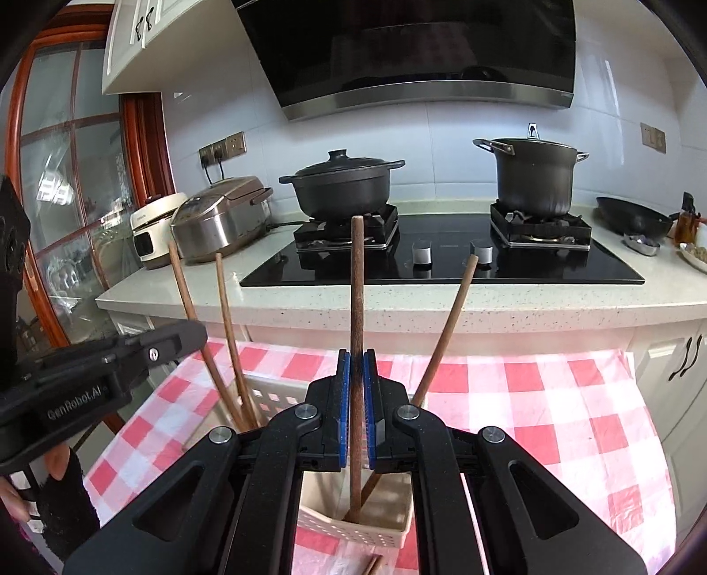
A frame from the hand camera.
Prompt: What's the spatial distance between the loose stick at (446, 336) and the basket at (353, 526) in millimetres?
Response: 132

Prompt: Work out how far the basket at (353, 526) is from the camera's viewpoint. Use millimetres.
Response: 120

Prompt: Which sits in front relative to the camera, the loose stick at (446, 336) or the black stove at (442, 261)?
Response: loose stick

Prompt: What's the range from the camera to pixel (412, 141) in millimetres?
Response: 758

